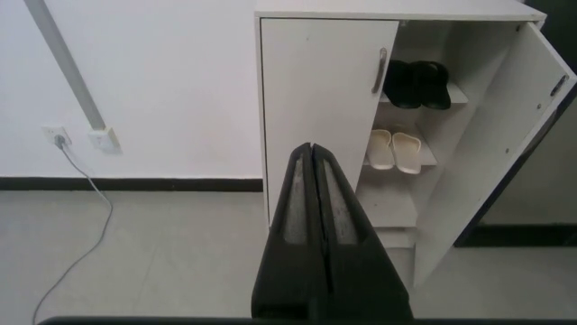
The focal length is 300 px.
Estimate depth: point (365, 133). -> 744 millimetres.
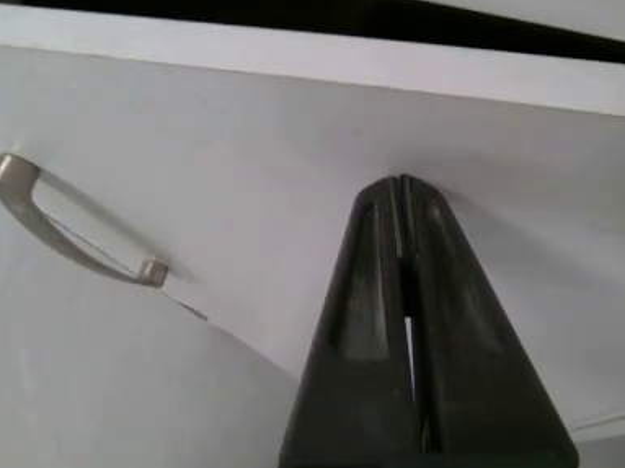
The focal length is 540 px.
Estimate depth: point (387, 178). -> 123 millimetres.
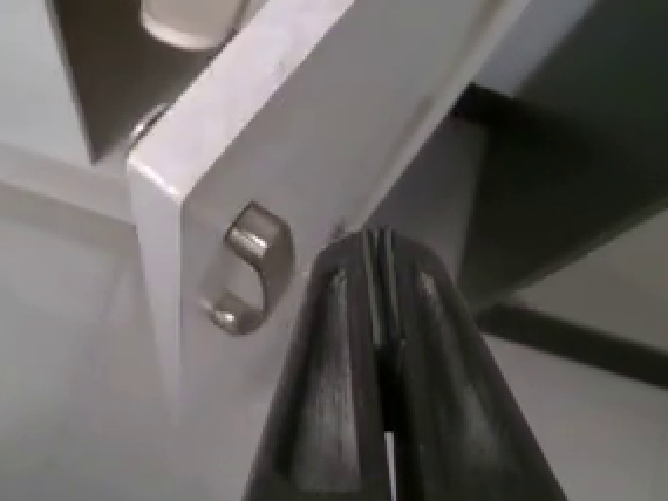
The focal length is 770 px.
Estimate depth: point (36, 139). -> 774 millimetres.
